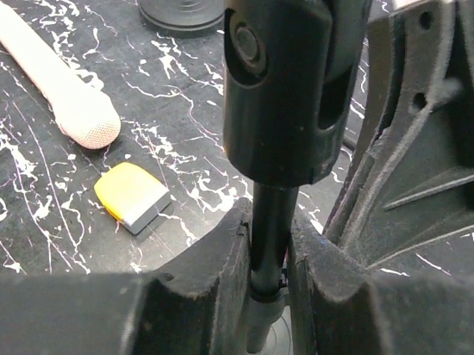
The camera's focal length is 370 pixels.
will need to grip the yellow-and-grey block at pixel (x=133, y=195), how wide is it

about 2.4in

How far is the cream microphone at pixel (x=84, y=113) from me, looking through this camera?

about 12.4in

